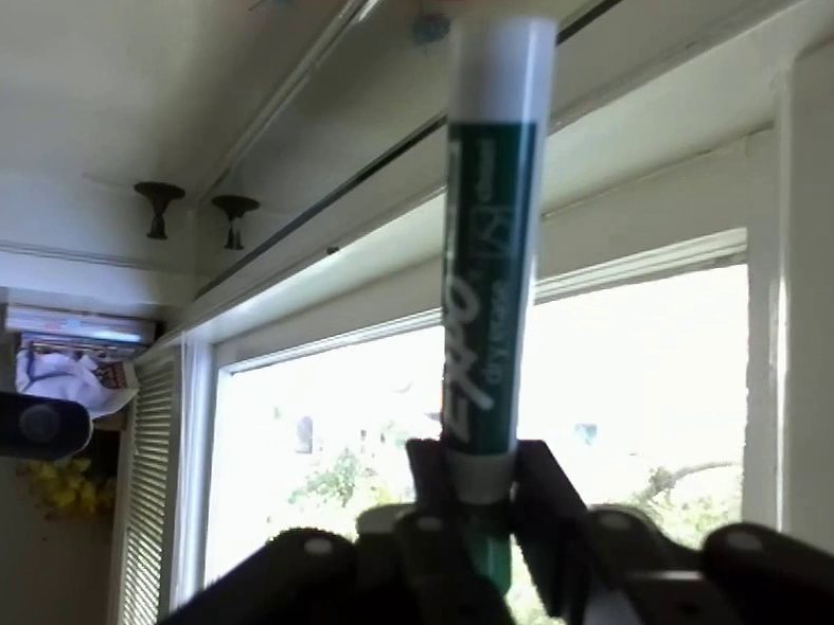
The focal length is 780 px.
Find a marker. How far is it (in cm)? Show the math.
Position in the image: (500, 47)
Edge pixels: (442, 258), (535, 263)
Size in pixels = √((535 - 442)² + (263 - 258)²) = 93 px
Actual size ≈ 1.6 cm
Depth = focal length × actual size / size in pixels = 780 × 1.6 / 93 = 13.4 cm
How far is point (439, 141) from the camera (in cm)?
57.8
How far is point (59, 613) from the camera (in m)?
2.099
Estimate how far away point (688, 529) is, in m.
0.458
